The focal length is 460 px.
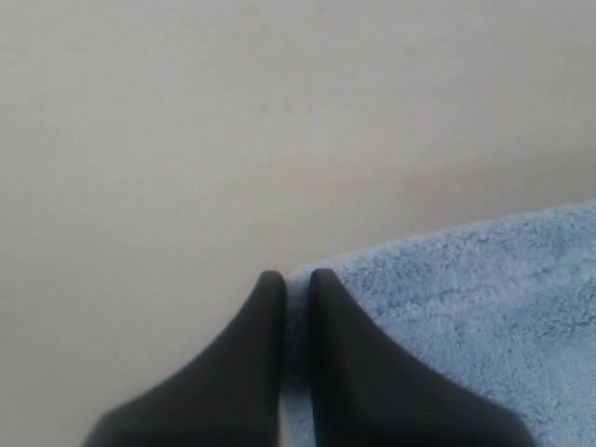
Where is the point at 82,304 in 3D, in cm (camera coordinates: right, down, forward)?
(-13.6, 6.4, 29.4)

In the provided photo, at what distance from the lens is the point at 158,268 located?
28.1cm

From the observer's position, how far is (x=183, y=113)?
11.91 inches

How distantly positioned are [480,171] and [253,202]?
12.5 cm

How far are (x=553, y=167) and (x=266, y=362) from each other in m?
0.199

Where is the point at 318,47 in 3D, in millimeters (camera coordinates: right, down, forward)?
(14, -94, 279)

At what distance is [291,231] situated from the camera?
0.257 m

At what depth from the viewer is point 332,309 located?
0.092 metres

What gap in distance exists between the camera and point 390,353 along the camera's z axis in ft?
0.252

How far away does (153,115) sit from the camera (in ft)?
1.019

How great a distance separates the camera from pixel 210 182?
0.283 m

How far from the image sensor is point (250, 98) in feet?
0.944

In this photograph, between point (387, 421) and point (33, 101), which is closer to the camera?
point (387, 421)

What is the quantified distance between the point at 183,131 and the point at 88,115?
83 mm

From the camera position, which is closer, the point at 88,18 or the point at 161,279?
the point at 161,279

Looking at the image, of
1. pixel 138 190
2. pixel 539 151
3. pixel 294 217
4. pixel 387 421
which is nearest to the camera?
pixel 387 421

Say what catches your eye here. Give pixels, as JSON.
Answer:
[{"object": "towel", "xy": [466, 298]}]

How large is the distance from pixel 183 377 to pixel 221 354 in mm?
10
